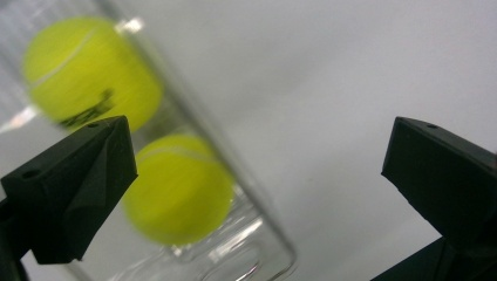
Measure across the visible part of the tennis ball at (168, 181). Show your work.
True size: about 6.5 cm
Opposite edges: (144, 149), (208, 234)
Size in the image = sqrt((208 - 144)^2 + (234 - 149)^2) = 106 px
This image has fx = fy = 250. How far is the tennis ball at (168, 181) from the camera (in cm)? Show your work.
Distance from the camera = focal length * true size / size in the image = 250 * 6.5 / 106 = 15.3 cm
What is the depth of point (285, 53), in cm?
18.5
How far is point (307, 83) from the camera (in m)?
0.19
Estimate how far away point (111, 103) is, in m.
0.14
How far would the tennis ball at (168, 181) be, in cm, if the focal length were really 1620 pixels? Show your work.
Distance from the camera = focal length * true size / size in the image = 1620 * 6.5 / 106 = 99.3 cm
